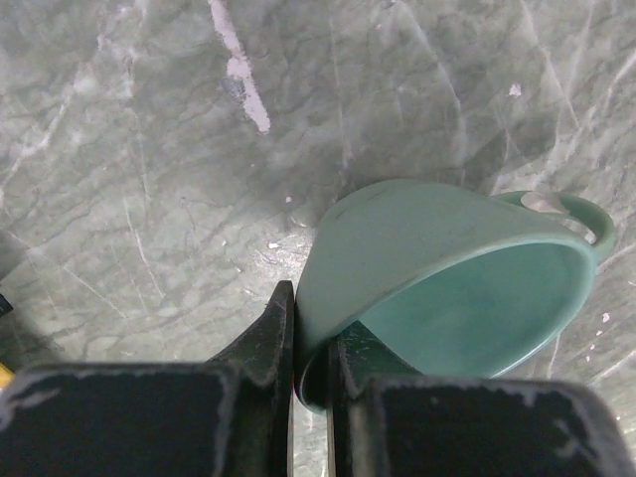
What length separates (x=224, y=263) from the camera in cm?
17.3

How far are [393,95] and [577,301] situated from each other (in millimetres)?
93

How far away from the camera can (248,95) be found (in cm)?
13.8

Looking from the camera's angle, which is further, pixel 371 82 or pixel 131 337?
pixel 131 337

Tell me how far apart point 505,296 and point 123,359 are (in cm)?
18.2

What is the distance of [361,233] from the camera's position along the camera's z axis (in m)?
0.109

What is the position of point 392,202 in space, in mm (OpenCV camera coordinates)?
(22, -11, 114)

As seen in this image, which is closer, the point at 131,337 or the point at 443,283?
the point at 443,283

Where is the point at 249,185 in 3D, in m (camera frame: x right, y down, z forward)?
(-0.027, -0.022, 0.155)

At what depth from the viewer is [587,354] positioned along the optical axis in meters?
0.218

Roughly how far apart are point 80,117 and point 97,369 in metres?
0.135

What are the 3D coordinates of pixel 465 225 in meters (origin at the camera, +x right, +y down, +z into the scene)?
(0.037, -0.004, 0.097)

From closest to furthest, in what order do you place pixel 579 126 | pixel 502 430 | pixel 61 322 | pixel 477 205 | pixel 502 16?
1. pixel 502 430
2. pixel 477 205
3. pixel 502 16
4. pixel 579 126
5. pixel 61 322

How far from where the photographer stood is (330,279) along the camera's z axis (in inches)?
4.07

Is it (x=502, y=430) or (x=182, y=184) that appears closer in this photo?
(x=502, y=430)

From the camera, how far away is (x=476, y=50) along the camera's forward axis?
135mm

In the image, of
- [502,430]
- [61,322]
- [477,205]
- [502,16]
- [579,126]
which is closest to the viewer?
[502,430]

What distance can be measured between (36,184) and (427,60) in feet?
0.507

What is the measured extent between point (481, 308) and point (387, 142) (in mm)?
71

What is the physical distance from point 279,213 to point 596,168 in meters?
0.134

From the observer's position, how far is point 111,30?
126 mm

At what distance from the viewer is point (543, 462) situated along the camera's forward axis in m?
0.032

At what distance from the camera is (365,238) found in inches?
4.16
